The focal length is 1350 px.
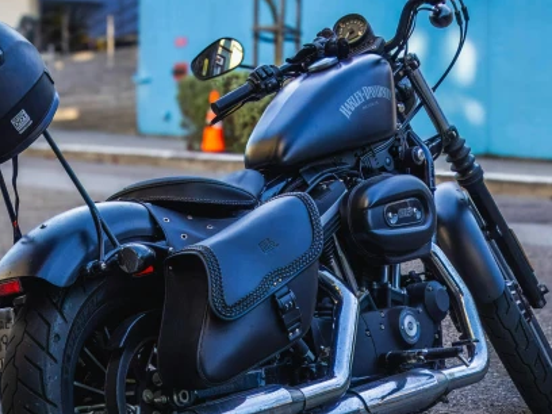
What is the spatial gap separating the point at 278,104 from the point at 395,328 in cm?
73

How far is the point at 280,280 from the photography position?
11.2ft

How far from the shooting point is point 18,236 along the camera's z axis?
133 inches

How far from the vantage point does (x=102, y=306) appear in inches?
128

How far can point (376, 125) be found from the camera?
3943 millimetres

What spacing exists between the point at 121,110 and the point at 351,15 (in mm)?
24054

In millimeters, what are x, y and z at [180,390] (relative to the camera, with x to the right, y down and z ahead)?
(-233, 448, 3306)

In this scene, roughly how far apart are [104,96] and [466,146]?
25.2 m

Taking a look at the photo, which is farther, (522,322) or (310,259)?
(522,322)

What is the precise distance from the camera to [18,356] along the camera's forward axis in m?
3.14

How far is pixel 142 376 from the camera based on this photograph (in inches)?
131

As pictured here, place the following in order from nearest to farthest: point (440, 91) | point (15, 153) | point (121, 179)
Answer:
point (15, 153)
point (121, 179)
point (440, 91)

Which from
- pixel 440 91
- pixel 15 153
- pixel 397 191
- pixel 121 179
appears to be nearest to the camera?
pixel 15 153

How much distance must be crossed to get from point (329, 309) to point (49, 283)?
0.94 metres

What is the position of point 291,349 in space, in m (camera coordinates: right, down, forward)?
(0.04, 0.38, 3.62)

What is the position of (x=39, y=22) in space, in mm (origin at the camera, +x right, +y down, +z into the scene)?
(-5714, -4470, 32681)

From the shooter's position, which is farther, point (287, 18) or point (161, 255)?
point (287, 18)

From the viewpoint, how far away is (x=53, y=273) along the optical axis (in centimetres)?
311

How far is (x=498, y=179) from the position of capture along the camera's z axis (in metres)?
13.5

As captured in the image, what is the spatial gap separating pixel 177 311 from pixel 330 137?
2.72ft

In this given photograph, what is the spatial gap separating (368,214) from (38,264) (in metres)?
1.05

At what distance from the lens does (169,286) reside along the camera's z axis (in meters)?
3.27

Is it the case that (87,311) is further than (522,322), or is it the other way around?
(522,322)
